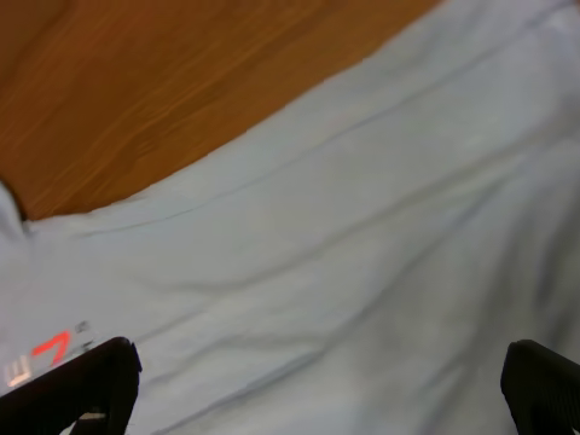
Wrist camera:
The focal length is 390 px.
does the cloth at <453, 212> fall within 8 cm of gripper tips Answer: No.
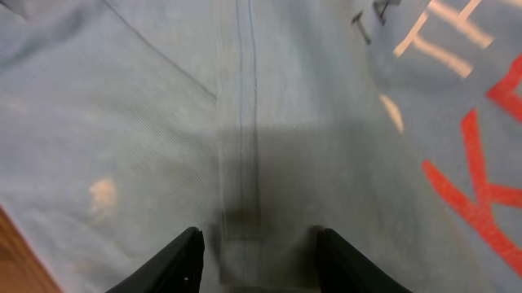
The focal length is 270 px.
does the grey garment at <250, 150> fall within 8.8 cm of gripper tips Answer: Yes.
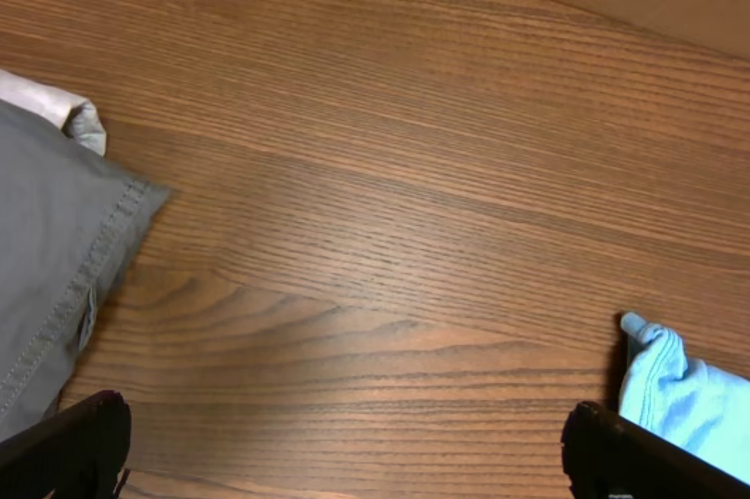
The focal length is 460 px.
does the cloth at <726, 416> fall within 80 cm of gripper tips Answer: Yes.
